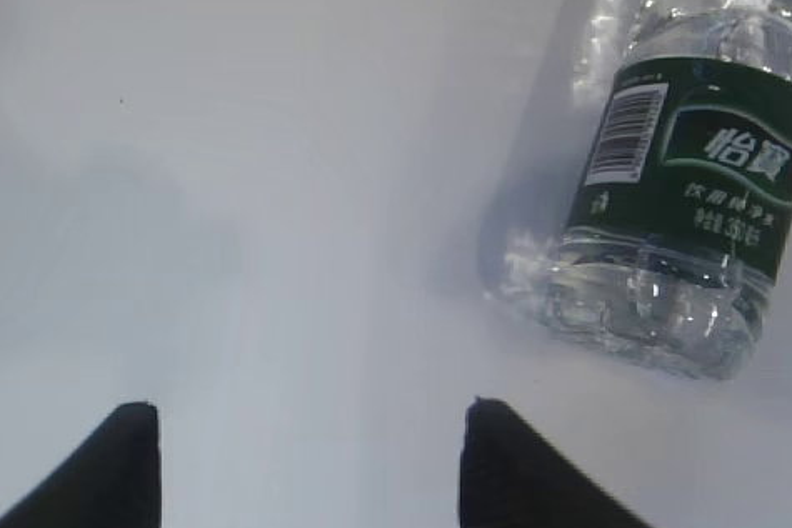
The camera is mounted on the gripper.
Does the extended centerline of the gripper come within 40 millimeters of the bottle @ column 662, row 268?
no
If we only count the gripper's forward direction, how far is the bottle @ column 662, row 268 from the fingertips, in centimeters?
approx. 10.9 centimeters
